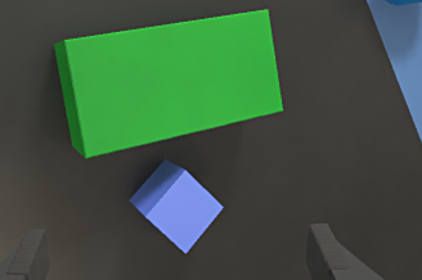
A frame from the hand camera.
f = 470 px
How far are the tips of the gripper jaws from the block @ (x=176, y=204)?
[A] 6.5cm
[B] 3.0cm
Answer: A
